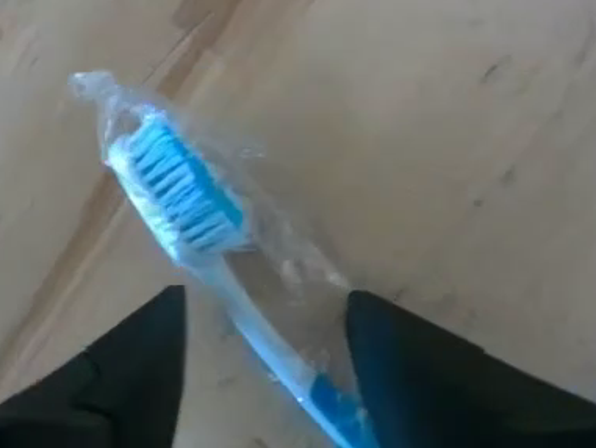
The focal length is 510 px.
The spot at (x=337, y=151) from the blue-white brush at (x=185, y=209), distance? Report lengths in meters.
It's about 0.035 meters.
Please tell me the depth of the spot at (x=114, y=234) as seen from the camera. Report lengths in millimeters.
Somewhere near 110 millimeters.
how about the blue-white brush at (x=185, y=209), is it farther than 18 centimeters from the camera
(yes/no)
no
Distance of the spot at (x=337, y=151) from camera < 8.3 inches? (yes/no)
yes
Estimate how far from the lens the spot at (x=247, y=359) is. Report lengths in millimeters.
Roughly 114 millimeters from the viewpoint.
